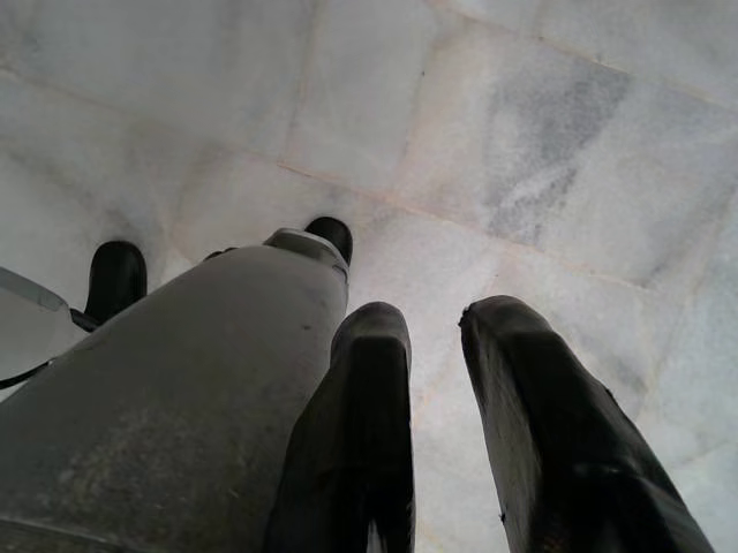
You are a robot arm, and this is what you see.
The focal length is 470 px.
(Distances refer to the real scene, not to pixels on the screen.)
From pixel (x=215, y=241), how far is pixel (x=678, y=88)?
Approximately 0.632 m.
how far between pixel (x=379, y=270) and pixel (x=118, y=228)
Somewhere around 0.356 m.
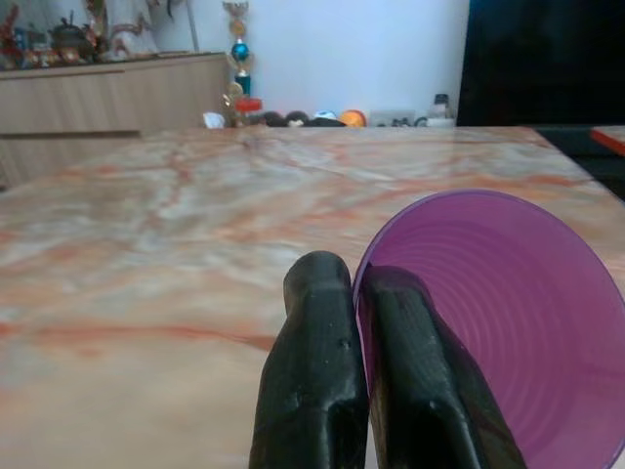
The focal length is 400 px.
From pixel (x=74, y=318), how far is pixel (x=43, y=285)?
Approximately 0.071 m.
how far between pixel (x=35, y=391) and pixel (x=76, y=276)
Somewhere around 0.141 m.
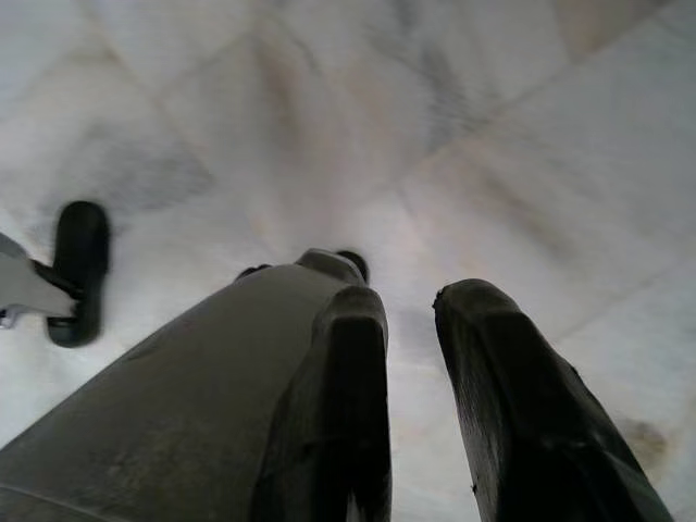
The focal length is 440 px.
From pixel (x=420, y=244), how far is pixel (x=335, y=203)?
Approximately 0.129 m.
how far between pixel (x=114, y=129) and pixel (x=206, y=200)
Somewhere around 0.149 m.
